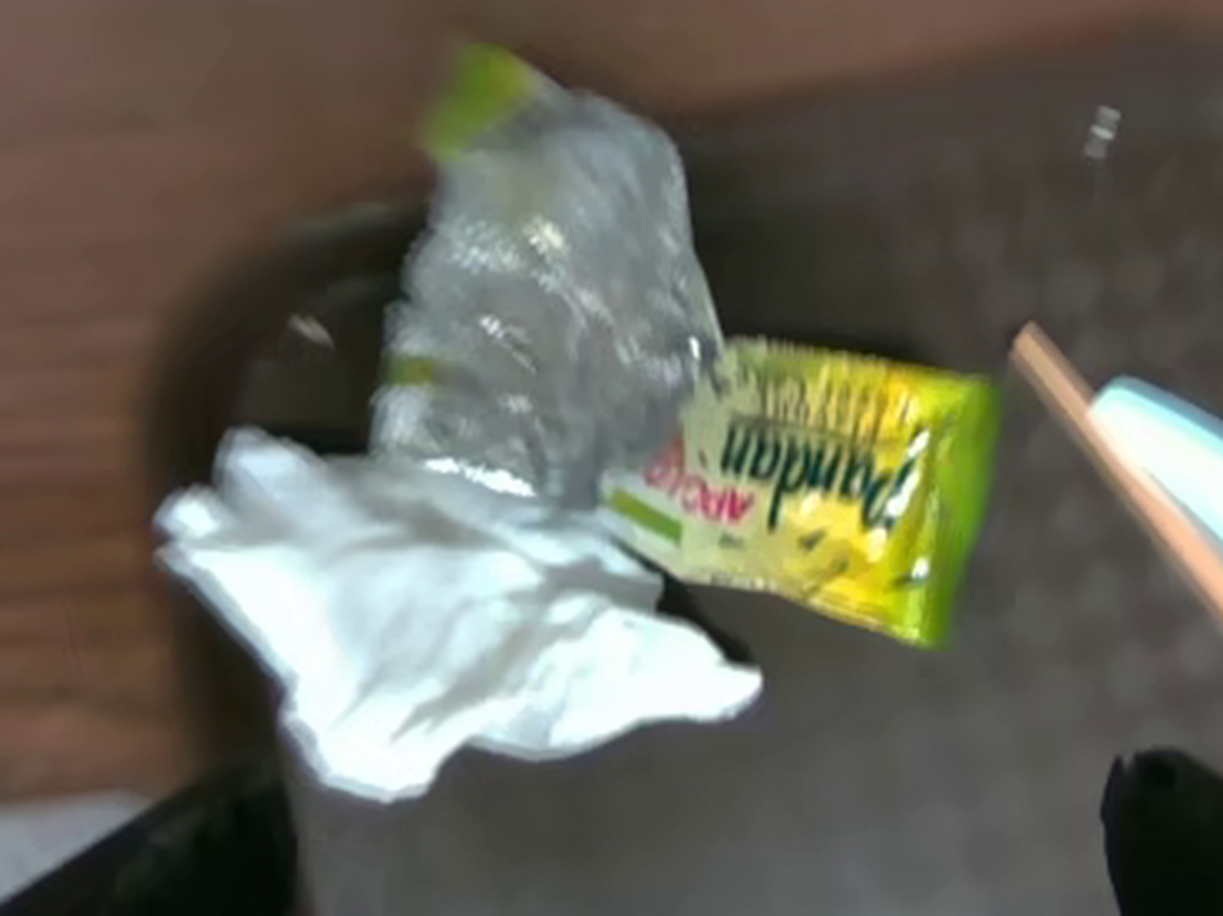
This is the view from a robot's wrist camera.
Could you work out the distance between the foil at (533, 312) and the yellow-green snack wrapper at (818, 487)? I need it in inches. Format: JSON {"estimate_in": 2.7}
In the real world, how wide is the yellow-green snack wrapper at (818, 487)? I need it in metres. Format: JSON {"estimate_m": 0.070}
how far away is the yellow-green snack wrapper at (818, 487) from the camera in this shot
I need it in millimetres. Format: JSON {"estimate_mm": 225}
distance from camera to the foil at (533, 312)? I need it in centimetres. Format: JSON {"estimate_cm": 22.1}
